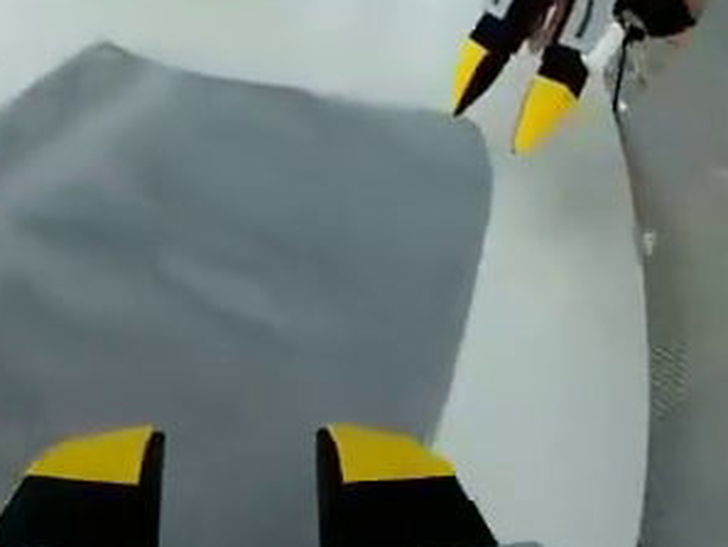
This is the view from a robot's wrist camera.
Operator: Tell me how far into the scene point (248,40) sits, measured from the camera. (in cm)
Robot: Around 45.0 cm
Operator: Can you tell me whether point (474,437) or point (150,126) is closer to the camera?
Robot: Point (474,437)
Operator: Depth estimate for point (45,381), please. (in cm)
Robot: Around 18.4 cm
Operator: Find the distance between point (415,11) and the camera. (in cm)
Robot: Around 56.8 cm
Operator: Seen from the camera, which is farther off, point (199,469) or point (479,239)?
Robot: Point (479,239)
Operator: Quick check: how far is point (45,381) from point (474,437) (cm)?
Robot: Around 17.9 cm
